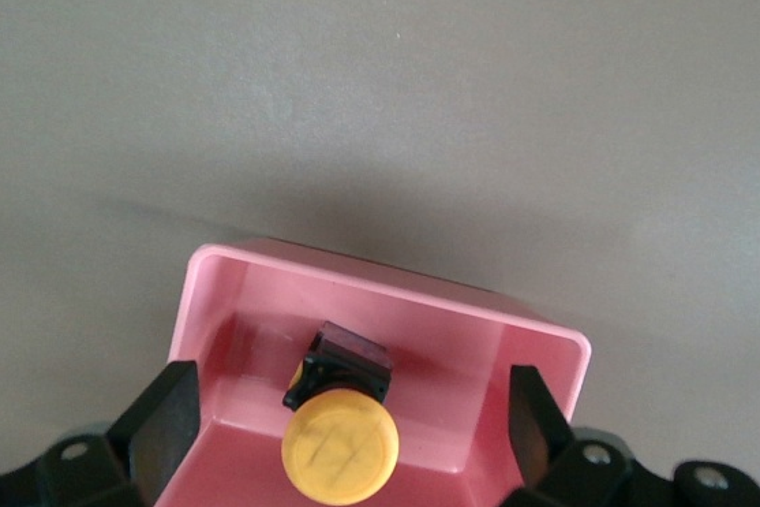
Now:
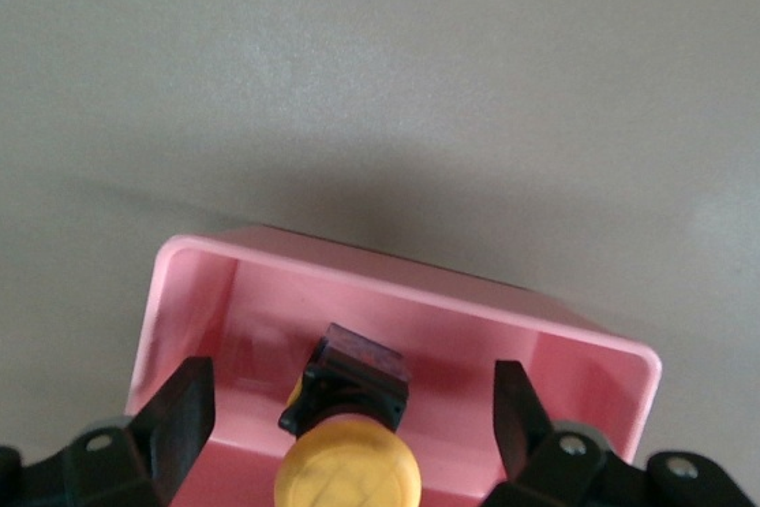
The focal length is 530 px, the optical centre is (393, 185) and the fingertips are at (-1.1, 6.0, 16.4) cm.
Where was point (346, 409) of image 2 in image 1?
[339, 386]
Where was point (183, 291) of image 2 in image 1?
[207, 291]
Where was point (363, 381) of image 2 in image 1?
[353, 367]
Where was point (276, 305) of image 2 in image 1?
[279, 304]
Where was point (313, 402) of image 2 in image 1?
[311, 384]
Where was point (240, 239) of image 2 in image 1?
[253, 248]
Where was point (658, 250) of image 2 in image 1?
[604, 258]
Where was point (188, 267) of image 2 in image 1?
[212, 270]
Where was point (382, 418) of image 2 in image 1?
[369, 393]
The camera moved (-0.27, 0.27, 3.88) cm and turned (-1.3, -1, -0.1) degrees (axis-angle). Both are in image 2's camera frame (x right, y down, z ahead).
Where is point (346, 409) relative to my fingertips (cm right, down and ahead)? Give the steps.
In image 1: (339, 386)
Lens distortion: small
With the camera's turn undone = (339, 386) rotated by (1.3, 1, 0.1) degrees = (348, 372)
Shift in y = 372 - 409 = -37 px
Pixels from centre = 372 - 185 = 187 px
Depth = (focal length * move down - pixels from centre * move ahead) / shift = (530 * 0.27 - 187 * 3.88) / (-37) = (143.1 - 725.56) / (-37) = -582.46 / (-37) = 15.7 cm
Right of the camera = (x - centre x) * depth / focal length = (346 - 393) * 15.7 / 530 = -1.4 cm
Down from the camera = (y - centre y) * depth / focal length = (409 - 185) * 15.7 / 530 = 6.6 cm
From the fingertips = (right, down, depth) - fingertips = (-1.4, 6.6, 15.7) - (-1.1, 6.0, 16.4) = (-0.3, 0.6, -0.7) cm
Between the fingers? yes
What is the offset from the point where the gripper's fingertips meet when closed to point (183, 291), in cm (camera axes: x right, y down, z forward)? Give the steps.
In image 1: (207, 291)
Lens distortion: small
With the camera's turn undone = (207, 291) rotated by (1.3, 1, 0.1) degrees = (218, 278)
Shift in x = 218 - 183 = 35 px
Pixels from centre = 218 - 393 = -175 px
Depth = (focal length * move right - pixels from centre * move ahead) / shift = (530 * (-0.27) - (-175) * 3.88) / 35 = (-143.1 - (-679)) / 35 = 535.9 / 35 = 15.3 cm
Right of the camera = (x - centre x) * depth / focal length = (183 - 393) * 15.3 / 530 = -6.1 cm
Down from the camera = (y - centre y) * depth / focal length = (291 - 185) * 15.3 / 530 = 3.1 cm
From the fingertips = (right, down, depth) - fingertips = (-6.1, 3.1, 15.3) - (-1.1, 6.0, 16.4) = (-5.0, -2.9, -1.1) cm
Between the fingers? no
